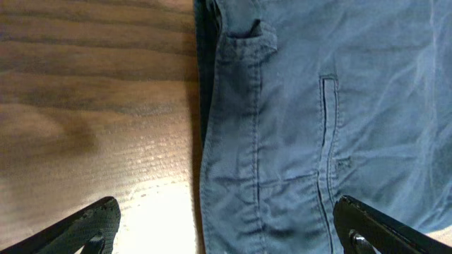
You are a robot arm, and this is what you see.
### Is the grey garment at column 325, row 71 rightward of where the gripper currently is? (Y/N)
Y

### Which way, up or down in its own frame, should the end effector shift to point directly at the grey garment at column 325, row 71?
up

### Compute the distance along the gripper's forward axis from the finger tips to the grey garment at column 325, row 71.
about 10.2 centimeters

